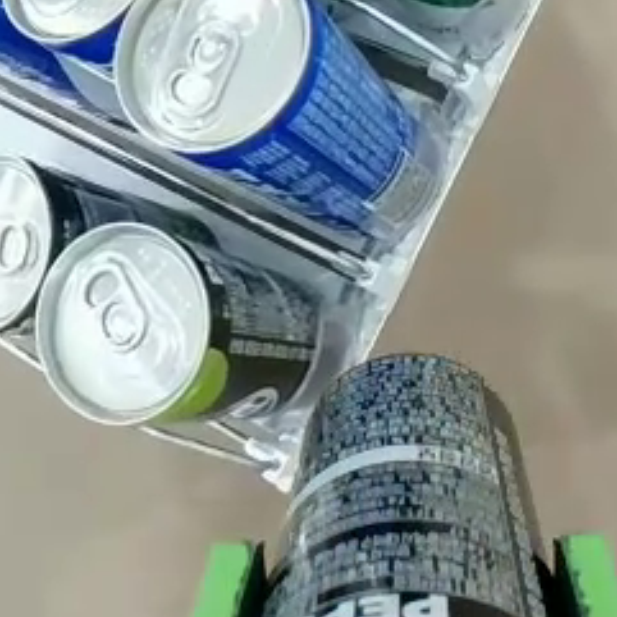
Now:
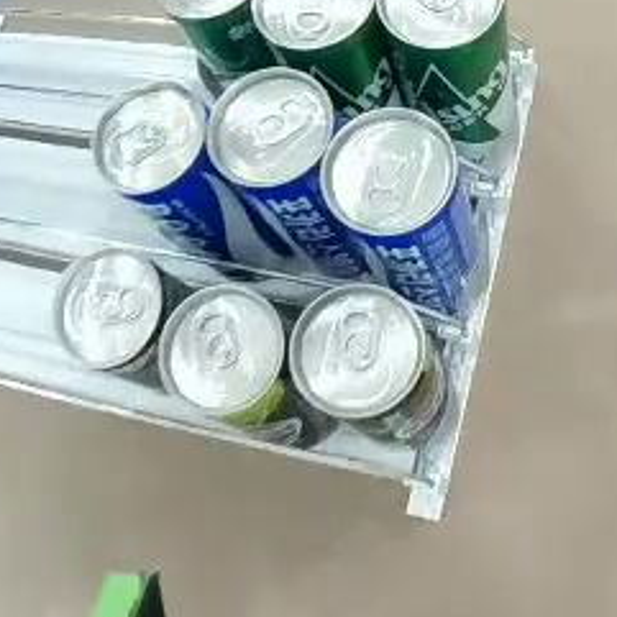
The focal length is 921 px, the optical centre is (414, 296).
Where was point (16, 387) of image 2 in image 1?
out of view
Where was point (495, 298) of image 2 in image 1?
[442, 225]
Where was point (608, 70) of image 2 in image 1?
out of view
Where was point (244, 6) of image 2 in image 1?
out of view
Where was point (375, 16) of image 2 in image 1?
out of view
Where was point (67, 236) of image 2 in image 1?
out of view
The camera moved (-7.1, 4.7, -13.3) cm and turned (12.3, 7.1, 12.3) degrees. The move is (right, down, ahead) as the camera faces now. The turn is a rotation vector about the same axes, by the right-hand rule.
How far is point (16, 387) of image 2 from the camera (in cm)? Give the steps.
In image 1: out of view, so can't triangulate
Depth ≈ 49.5 cm
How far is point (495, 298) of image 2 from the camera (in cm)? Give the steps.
In image 1: (442, 225)
Lens distortion: small
Without the rotation = (442, 225) rotated by (-12.3, -7.1, -12.3) degrees = (333, 430)
Parallax in x = 333 - 495 = -162 px
Pixels from centre = 333 - 414 = -81 px
Depth = (focal length · move right - pixels from centre · move ahead) / parallax = (921 · (-7.1) - (-81) · (-13.3)) / (-162) = (-6539.1 - 1077.3) / (-162) = -7616.4 / (-162) = 47.0 cm
